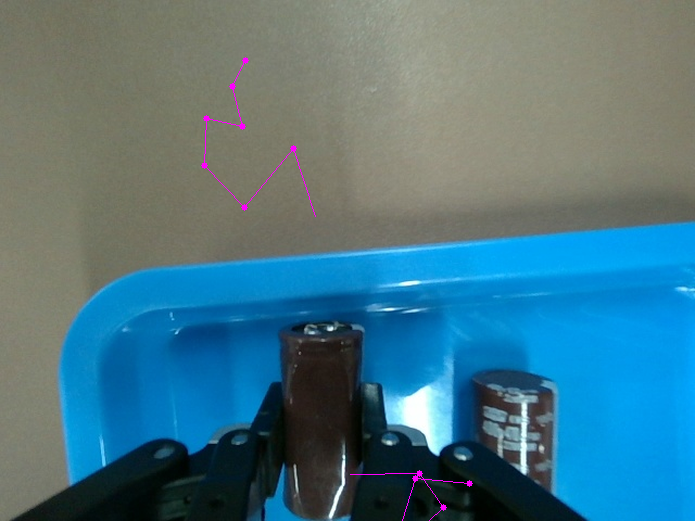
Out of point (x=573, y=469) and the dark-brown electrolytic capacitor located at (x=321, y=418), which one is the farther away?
point (x=573, y=469)
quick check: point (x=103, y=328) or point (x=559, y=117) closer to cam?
point (x=103, y=328)
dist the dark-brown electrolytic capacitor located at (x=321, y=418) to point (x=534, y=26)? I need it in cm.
16.7
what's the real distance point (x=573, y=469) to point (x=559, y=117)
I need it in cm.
14.2
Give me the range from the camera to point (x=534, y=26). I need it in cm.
16.4
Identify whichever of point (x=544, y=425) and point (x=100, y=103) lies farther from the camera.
point (x=100, y=103)
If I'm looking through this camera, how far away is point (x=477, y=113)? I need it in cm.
16.5
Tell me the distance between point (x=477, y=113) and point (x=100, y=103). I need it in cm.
14.8
